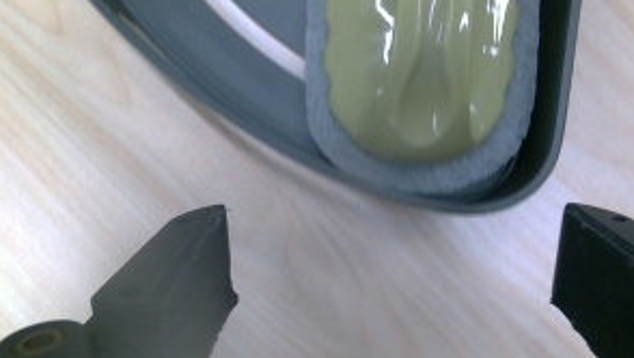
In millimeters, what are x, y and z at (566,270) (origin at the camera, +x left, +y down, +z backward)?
(-51, 19, -92)

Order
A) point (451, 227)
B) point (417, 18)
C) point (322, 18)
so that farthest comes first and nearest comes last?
1. point (451, 227)
2. point (322, 18)
3. point (417, 18)

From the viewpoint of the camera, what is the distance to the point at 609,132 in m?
0.176

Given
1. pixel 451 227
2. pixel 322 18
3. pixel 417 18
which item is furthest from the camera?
pixel 451 227

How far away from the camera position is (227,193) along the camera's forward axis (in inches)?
7.61

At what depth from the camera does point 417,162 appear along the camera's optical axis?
15.2cm

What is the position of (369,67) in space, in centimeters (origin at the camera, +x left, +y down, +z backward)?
(-1.6, -3.4, -14.5)

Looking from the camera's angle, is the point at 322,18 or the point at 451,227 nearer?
the point at 322,18

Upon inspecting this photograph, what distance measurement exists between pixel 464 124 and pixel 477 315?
85 millimetres

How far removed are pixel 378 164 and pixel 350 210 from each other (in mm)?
35

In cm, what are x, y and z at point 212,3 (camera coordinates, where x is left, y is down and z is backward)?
(4.1, -7.0, -19.4)

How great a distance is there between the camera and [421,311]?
0.184 m

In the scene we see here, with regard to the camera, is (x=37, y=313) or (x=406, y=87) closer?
(x=406, y=87)

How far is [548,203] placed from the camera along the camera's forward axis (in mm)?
179

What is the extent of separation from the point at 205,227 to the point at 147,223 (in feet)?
0.390

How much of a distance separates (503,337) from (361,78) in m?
0.118

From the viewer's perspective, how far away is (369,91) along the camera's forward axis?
14.6 centimetres

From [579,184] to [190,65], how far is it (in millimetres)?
161

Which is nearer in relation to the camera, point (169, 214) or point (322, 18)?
point (322, 18)

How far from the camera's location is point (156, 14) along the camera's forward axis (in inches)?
7.67

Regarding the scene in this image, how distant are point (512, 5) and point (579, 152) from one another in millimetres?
69

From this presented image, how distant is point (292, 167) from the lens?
0.190 m

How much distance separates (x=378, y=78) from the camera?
143 mm
